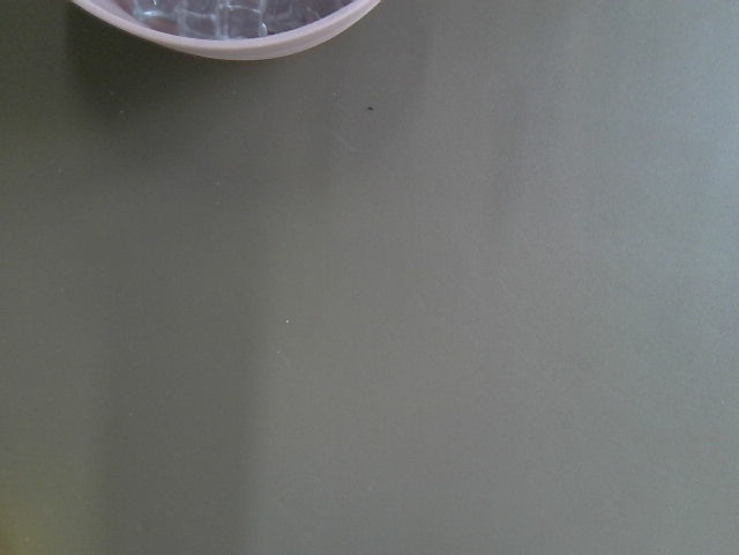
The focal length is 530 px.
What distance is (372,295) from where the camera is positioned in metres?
0.31

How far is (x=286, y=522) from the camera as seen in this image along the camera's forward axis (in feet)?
1.05

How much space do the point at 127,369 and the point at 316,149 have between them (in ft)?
0.56

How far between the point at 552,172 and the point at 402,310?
119mm

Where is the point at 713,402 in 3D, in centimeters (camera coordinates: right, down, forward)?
(20.8, 7.7, 32.4)

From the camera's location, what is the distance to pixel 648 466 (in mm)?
325

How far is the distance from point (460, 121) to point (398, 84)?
4.1cm

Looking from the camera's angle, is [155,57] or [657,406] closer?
[155,57]

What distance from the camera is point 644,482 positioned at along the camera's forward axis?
32.6 centimetres

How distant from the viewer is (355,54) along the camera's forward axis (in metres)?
0.30

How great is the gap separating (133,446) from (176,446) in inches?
0.99

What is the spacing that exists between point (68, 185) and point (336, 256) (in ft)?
0.52

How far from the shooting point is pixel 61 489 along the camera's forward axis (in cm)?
31.6

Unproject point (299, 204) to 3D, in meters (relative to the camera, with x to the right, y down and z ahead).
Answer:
(-0.041, -0.042, 0.310)

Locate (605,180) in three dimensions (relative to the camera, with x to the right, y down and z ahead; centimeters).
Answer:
(13.8, -5.6, 31.3)

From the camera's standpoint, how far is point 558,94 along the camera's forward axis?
1.015 feet

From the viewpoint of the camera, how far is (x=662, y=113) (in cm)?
31.2

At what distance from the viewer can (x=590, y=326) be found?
1.046 feet

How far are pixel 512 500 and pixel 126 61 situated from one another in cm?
34.2
